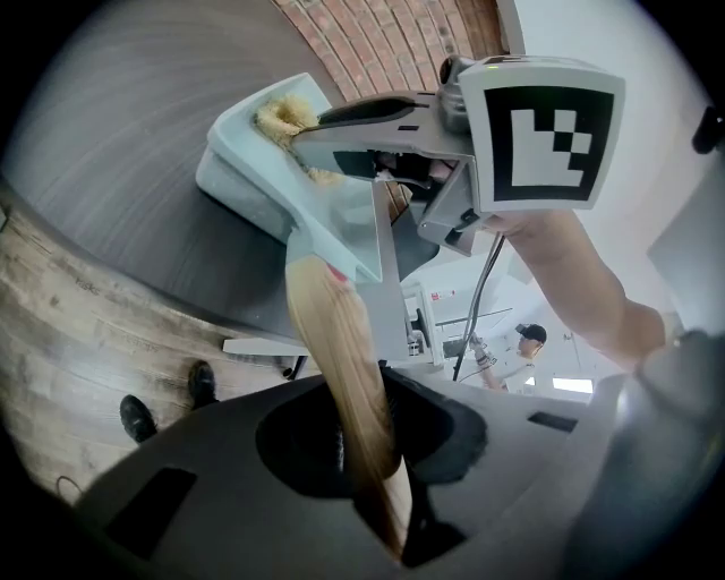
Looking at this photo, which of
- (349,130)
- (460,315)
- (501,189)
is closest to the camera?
(501,189)

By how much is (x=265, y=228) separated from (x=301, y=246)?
0.034 m

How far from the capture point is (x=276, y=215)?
0.094 metres

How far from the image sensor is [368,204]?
0.200m

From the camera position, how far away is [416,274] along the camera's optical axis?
46.90 inches

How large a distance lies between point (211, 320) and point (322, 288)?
0.054m

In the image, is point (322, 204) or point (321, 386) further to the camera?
point (322, 204)

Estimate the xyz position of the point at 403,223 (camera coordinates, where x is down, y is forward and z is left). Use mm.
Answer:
(-292, 744, -184)

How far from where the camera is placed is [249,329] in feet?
0.239

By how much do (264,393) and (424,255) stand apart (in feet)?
3.601

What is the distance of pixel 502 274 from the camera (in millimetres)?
1234

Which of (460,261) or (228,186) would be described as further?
(460,261)

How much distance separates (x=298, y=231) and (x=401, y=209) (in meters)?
0.952

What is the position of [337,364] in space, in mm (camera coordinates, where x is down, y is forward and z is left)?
(36, 76, 13)

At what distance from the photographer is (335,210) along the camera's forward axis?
0.556 ft

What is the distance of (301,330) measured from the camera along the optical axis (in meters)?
0.081

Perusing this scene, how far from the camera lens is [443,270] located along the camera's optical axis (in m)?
1.146
